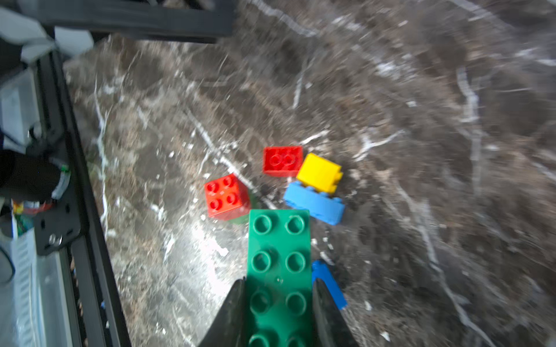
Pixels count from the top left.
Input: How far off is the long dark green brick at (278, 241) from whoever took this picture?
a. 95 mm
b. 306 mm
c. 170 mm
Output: a. 95 mm
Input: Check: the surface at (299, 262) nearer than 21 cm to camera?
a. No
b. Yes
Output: b. Yes
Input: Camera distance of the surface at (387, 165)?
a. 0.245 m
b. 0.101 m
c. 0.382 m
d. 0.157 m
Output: a. 0.245 m
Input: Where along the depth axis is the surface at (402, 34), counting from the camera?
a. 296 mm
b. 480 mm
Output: a. 296 mm
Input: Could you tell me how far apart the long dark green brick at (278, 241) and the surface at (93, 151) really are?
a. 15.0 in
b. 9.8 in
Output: a. 15.0 in
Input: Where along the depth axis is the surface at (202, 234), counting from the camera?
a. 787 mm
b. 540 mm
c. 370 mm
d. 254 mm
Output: d. 254 mm
